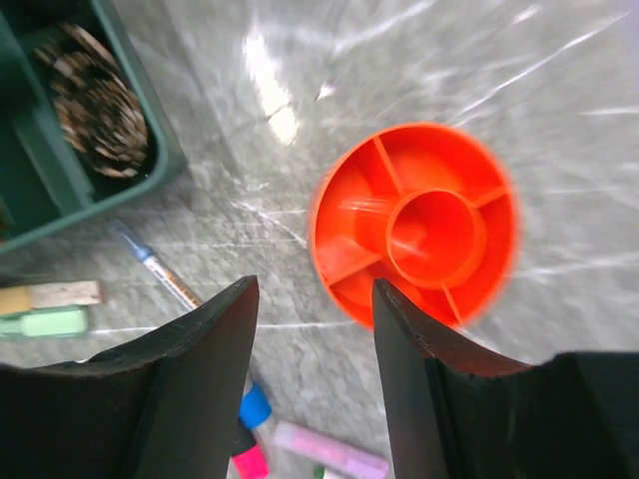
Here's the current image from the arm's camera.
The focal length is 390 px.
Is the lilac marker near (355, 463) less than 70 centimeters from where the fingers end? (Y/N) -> Y
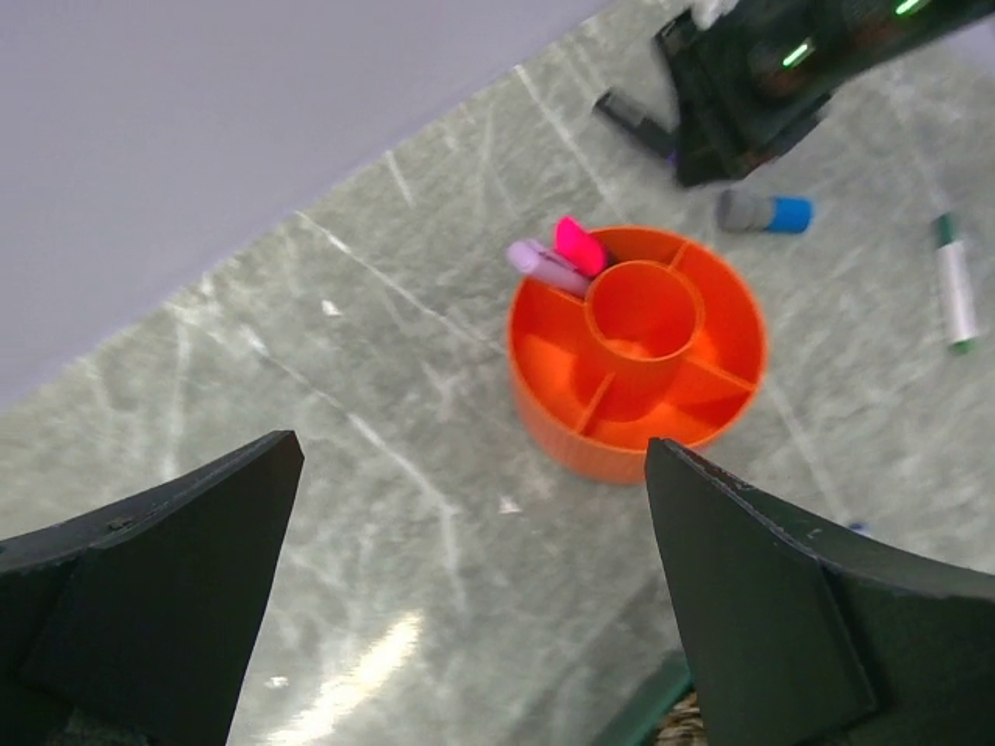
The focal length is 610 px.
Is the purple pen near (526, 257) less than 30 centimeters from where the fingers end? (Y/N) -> Y
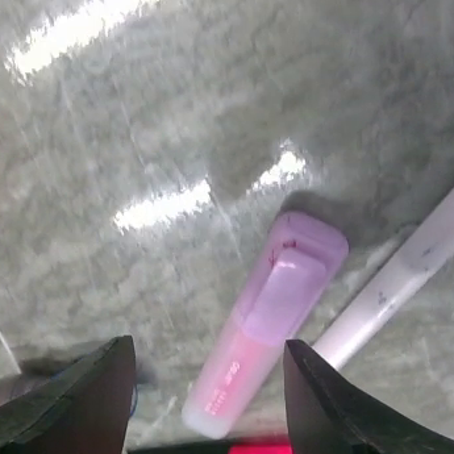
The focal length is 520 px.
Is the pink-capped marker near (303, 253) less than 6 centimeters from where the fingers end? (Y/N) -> Y
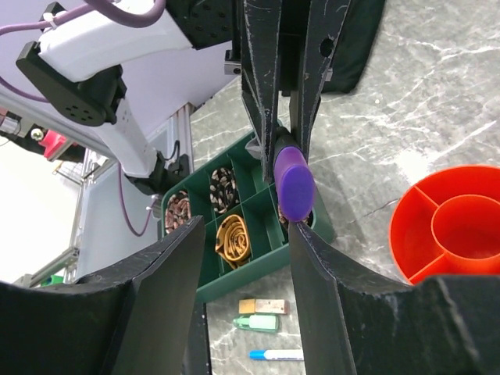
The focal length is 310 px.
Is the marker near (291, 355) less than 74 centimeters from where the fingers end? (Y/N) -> Y
